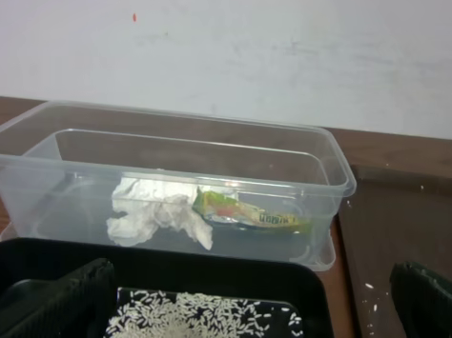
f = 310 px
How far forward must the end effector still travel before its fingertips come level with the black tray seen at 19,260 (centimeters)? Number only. 12.2
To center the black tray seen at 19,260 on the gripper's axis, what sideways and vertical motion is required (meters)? left by 0.194 / down by 0.109
